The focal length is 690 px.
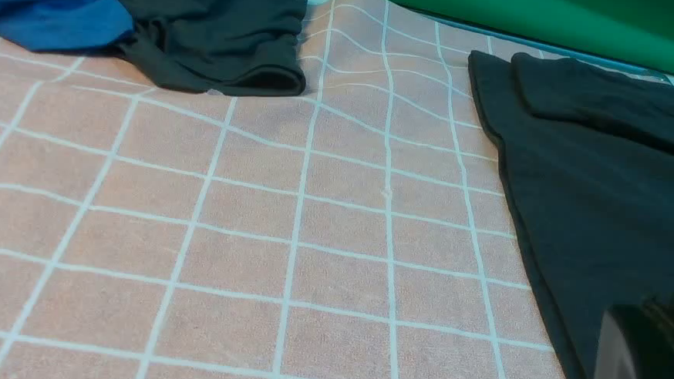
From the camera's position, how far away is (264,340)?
0.938ft

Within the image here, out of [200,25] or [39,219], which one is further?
[200,25]

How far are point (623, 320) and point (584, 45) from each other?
0.58 m

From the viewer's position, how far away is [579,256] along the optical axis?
1.209 feet

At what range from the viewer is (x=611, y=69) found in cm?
62.7

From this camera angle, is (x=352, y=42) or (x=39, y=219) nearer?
(x=39, y=219)

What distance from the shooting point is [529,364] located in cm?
30.4

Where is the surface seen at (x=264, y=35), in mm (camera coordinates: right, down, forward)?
(-50, -107, 488)

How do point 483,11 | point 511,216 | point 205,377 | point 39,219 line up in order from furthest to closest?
1. point 483,11
2. point 511,216
3. point 39,219
4. point 205,377

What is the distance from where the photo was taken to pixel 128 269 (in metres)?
0.30

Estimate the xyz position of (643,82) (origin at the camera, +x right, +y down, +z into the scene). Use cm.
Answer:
(26.3, -9.2, 58.0)

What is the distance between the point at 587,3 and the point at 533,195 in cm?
29.6

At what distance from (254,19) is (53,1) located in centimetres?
13.0

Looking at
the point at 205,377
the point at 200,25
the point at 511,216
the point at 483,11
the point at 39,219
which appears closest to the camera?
the point at 205,377

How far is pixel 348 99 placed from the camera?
0.45 metres

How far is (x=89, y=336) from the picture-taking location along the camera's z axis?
0.27 metres

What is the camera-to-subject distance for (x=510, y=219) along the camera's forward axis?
39.1cm

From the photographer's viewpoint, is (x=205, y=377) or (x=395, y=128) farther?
(x=395, y=128)

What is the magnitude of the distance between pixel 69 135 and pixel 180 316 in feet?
0.45

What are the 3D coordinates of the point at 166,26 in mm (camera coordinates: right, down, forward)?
(-110, -106, 462)

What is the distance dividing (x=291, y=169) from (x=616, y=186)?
0.21 metres

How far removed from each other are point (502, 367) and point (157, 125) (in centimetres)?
22.3

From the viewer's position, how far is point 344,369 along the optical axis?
28.1 centimetres
